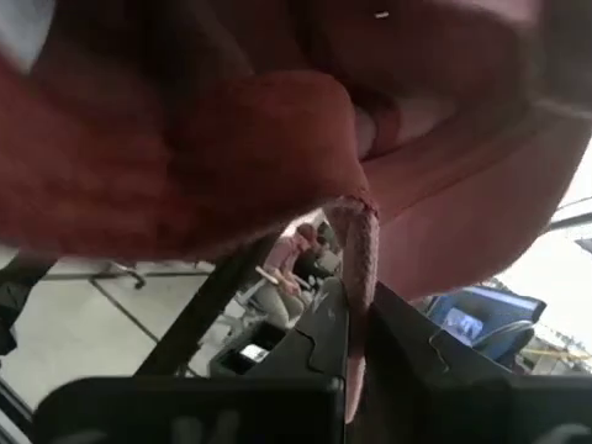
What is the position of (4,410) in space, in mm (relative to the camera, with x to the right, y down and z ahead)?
(-425, 274, 600)

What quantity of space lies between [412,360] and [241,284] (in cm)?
46.8

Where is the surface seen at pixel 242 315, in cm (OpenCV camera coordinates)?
(-46.4, 81.2, 352.2)

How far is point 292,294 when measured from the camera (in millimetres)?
3404

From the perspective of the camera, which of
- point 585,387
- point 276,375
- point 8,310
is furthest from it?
point 8,310

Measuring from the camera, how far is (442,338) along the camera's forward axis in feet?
0.228

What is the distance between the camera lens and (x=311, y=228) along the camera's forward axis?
3656 mm

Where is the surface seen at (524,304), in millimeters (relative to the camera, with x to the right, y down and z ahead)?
(507, 182, 859)

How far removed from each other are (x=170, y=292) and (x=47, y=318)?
1.429 meters

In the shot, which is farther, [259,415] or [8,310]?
[8,310]

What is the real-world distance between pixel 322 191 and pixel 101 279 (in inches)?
130.24

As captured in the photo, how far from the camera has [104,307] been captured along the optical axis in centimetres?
271.6

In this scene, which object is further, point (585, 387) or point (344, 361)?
point (344, 361)

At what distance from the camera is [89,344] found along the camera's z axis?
227.4 cm

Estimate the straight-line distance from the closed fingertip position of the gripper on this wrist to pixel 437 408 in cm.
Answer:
5.7

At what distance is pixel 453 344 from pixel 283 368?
1.17 inches

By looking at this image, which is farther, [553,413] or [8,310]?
[8,310]

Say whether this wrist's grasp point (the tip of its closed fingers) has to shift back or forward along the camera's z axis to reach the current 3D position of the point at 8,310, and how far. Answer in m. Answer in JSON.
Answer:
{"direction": "forward", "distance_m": 0.466}

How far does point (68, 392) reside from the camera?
1.45 inches

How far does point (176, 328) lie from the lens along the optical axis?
1.714 feet

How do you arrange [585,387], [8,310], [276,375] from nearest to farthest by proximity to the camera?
[585,387]
[276,375]
[8,310]

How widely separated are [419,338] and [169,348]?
50.7cm

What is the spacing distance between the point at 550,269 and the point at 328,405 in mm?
4272

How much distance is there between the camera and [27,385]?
176.9 cm

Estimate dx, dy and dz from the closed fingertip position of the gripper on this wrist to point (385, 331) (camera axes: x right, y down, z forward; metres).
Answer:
(0.001, 0.002, -0.033)

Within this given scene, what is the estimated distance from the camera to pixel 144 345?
263.9 cm
